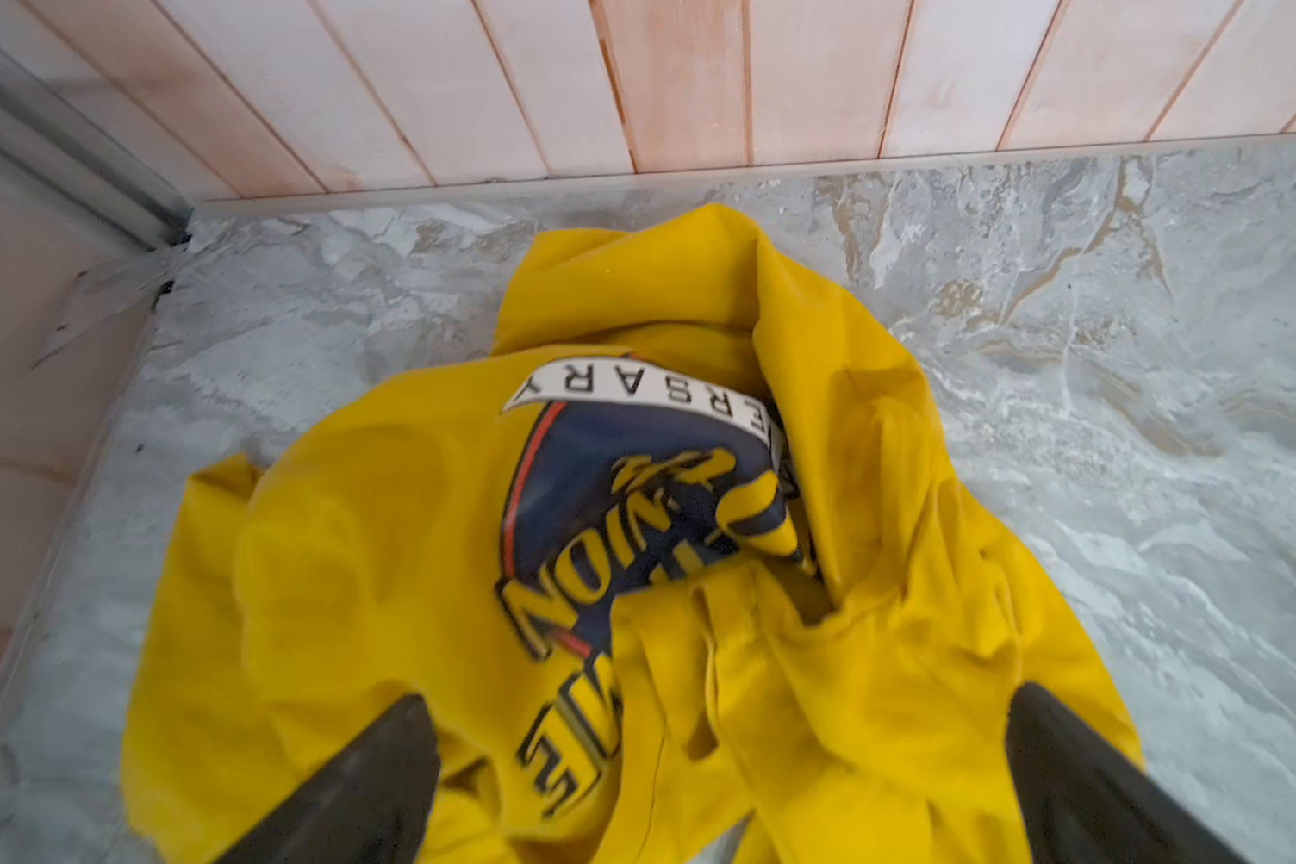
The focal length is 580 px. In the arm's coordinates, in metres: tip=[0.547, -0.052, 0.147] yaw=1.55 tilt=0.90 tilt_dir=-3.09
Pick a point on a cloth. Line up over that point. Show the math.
Cloth: at (824, 638)
Where the gripper would land: (739, 701)
Offset right in the picture: about 0.024 m
Offset up in the picture: about 0.014 m
Picture right, in the arm's axes = (cos(yaw), sin(yaw)) = (cos(1.55), sin(1.55)) = (0.021, 1.000)
Picture up, in the arm's axes = (-sin(yaw), cos(yaw)) = (-1.000, 0.021)
Move = offset right * picture right + offset up * picture up = 0.024 * (0.021, 1.000) + 0.014 * (-1.000, 0.021) = (-0.013, 0.024) m
Target = tip + move = (0.547, -0.052) + (-0.013, 0.024) = (0.534, -0.028) m
Length of the move = sqrt((-0.013)^2 + 0.024^2) = 0.027 m
Lined up before the move (within 0.02 m)? 0.027 >= 0.02, so no
